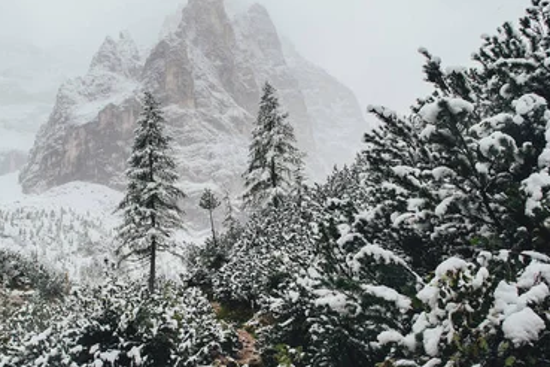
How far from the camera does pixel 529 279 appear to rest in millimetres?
3026

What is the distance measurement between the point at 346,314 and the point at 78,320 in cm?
743

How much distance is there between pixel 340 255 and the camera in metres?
6.54

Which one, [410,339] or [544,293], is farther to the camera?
[410,339]

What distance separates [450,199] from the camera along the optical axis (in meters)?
3.99

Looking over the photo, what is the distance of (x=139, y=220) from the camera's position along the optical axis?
76.8ft

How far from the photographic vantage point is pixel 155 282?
21.5 meters

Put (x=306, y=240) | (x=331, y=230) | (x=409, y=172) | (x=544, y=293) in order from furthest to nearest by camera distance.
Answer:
(x=306, y=240), (x=331, y=230), (x=409, y=172), (x=544, y=293)

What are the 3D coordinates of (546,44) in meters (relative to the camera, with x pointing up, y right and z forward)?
(1.85, 3.58, 6.70)

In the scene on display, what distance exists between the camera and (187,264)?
37474 mm

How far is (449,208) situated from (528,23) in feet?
15.3

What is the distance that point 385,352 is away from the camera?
6801 millimetres

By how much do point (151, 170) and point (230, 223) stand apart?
1482 centimetres

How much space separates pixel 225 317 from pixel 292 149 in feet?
44.5

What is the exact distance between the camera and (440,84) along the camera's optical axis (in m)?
4.90

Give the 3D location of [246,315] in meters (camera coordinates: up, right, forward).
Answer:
(-5.94, -1.32, 20.75)

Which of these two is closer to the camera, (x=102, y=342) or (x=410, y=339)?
(x=410, y=339)

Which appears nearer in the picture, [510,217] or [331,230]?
[510,217]

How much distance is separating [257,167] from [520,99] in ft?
92.4

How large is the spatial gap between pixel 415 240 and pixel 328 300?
5.19 ft

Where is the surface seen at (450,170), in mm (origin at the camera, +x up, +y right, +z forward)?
(97, 1429, 4018)

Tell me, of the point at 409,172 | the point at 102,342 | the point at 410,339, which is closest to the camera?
the point at 410,339

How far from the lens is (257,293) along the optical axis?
61.9 feet
